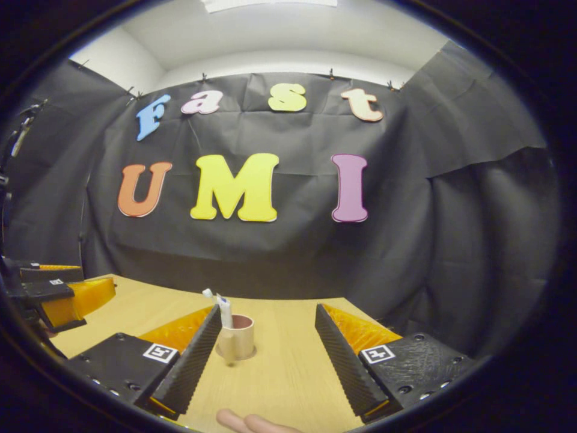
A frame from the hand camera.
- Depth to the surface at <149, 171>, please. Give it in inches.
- Around 31 inches.
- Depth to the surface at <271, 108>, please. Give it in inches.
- Around 34 inches.
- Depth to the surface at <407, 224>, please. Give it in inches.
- Around 29 inches.
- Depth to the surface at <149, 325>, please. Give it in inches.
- Around 14 inches.
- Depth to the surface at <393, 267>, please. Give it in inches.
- Around 28 inches.
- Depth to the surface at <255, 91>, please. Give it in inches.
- Around 34 inches.
